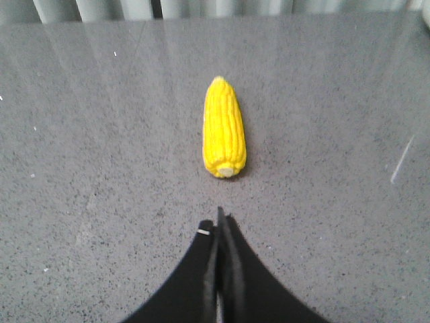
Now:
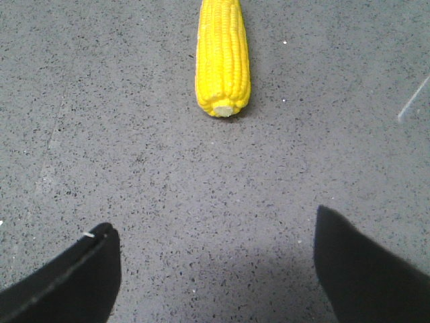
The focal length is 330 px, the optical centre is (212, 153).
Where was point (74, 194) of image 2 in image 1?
[107, 244]
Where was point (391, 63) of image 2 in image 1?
[360, 131]
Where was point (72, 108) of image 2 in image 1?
[106, 177]
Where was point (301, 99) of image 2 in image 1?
[289, 161]
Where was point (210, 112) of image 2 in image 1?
[215, 174]
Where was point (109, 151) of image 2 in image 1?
[134, 208]
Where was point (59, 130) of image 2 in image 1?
[95, 194]
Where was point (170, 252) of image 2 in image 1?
hidden
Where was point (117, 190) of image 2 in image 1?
[142, 239]
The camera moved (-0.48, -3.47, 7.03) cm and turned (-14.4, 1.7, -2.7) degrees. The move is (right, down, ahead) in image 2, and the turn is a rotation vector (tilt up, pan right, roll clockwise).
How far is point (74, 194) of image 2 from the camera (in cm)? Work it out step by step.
Match in image 1: (107, 244)
Lens distortion: small
With the camera's turn undone = (107, 244) rotated by (14.4, -1.7, 2.7) degrees = (98, 154)
Parallax in y = 154 - 194 = -40 px
Pixels from centre = 154 - 153 = 1 px
Depth = (focal length * move down - pixels from centre * move ahead) / parallax = (330 * (-3.47) - 1 * 7.03) / (-40) = (-1145.1 - 7.03) / (-40) = -1152.13 / (-40) = 28.8 cm
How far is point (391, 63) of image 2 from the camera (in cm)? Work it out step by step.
Match in image 1: (360, 131)
Lens distortion: small
With the camera's turn undone = (360, 131) rotated by (14.4, -1.7, 2.7) degrees = (358, 53)
Parallax in x = 358 - 391 = -33 px
Pixels from centre = 358 - 212 = 146 px
Depth = (focal length * move right - pixels from centre * move ahead) / parallax = (330 * (-0.48) - 146 * 7.03) / (-33) = (-158.4 - 1026.38) / (-33) = -1184.78 / (-33) = 35.9 cm
